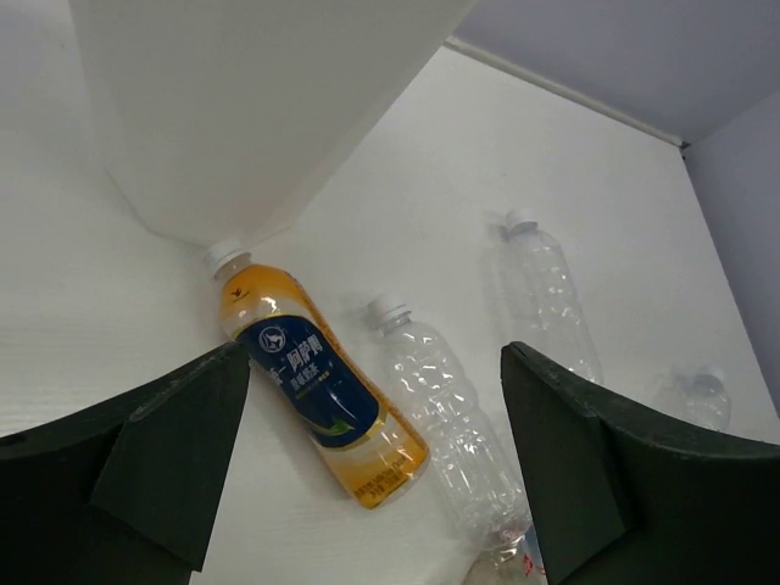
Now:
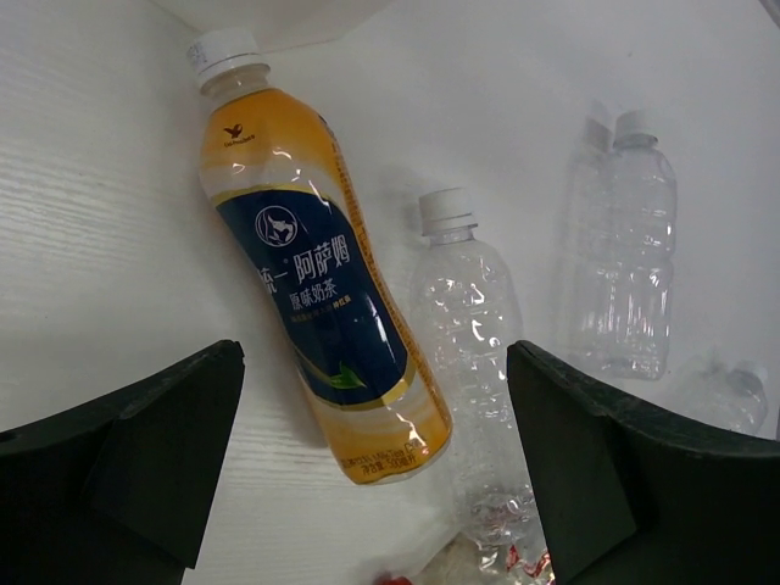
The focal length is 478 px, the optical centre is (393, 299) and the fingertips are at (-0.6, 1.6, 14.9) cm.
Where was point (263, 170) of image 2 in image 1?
[257, 309]
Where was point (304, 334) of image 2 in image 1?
[305, 405]
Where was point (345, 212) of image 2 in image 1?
[313, 321]
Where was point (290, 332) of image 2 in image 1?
[297, 407]
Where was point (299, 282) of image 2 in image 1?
[294, 370]
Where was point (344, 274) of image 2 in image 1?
[321, 358]
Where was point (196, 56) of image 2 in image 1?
[208, 260]
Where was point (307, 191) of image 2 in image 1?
[286, 314]
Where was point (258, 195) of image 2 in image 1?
[258, 324]
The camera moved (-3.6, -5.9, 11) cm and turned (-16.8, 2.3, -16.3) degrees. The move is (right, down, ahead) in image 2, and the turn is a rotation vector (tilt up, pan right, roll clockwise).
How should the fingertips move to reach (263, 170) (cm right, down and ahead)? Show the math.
Same point in image 1: (257, 309)
Lens distortion: small
Corrected for the turn = (257, 309) rotated by (16.8, -2.3, 16.3) degrees = (252, 122)
Shift in y = 122 − 170 = -48 px
Pixels from centre = 122 − 299 = -177 px
Depth = (focal length × move down − pixels from centre × move ahead) / shift = (478 × (-5.9) − (-177) × 11) / (-48) = (-2820.2 − (-1947)) / (-48) = -873.2 / (-48) = 18.2 cm
Right of the camera = (x − centre x) × depth / focal length = (263 − 393) × 18.2 / 478 = -4.9 cm
Down from the camera = (y − centre y) × depth / focal length = (170 − 299) × 18.2 / 478 = -4.9 cm
Offset = (right, down, depth) − fingertips = (-4.9, -4.9, 18.2) − (-0.6, 1.6, 14.9) = (-4.3, -6.5, 3.3) cm
Between the fingers? no
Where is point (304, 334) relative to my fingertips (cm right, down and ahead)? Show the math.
Same point in image 1: (305, 405)
Lens distortion: small
Corrected for the turn = (305, 405) rotated by (16.8, -2.3, 16.3) degrees = (280, 234)
Shift in y = 234 − 334 = -100 px
Pixels from centre = 234 − 299 = -65 px
Depth = (focal length × move down − pixels from centre × move ahead) / shift = (478 × (-5.9) − (-65) × 11) / (-100) = (-2820.2 − (-715)) / (-100) = -2105.2 / (-100) = 21.1 cm
Right of the camera = (x − centre x) × depth / focal length = (304 − 393) × 21.1 / 478 = -3.9 cm
Down from the camera = (y − centre y) × depth / focal length = (334 − 299) × 21.1 / 478 = 1.5 cm
Offset = (right, down, depth) − fingertips = (-3.9, 1.5, 21.1) − (-0.6, 1.6, 14.9) = (-3.3, -0.1, 6.2) cm
Between the fingers? no
